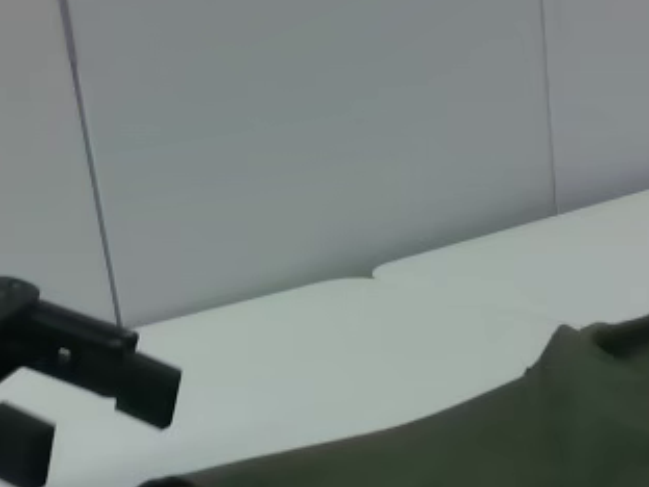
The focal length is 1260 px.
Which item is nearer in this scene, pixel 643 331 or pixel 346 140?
pixel 643 331

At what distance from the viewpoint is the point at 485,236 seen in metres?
1.002

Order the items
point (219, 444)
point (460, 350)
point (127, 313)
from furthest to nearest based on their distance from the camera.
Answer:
point (127, 313) → point (460, 350) → point (219, 444)

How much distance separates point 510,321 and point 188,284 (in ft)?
0.798

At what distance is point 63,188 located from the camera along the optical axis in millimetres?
820

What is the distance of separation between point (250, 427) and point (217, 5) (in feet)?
1.130

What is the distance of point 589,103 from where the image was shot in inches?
40.76

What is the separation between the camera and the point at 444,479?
51.3 cm

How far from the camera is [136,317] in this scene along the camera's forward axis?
2.816 ft

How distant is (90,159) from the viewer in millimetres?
828

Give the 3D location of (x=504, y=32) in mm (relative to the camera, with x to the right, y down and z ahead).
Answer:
(136, -160, 982)

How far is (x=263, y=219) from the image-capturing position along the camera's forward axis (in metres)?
0.900

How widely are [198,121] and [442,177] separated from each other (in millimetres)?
211

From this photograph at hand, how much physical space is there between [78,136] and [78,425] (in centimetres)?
23.2

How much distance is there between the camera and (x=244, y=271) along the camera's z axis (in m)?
0.898

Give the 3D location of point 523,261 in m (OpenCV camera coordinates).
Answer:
(0.138, 0.013, 0.887)

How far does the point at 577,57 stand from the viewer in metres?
1.022

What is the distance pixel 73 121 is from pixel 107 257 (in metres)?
0.093

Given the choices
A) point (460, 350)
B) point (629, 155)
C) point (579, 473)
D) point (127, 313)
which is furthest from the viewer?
point (629, 155)

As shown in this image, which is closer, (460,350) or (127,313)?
(460,350)

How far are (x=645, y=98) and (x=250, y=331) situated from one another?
440 mm

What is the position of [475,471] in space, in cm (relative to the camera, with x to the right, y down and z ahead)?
(6.2, 9.4, 51.8)

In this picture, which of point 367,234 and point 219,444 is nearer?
point 219,444
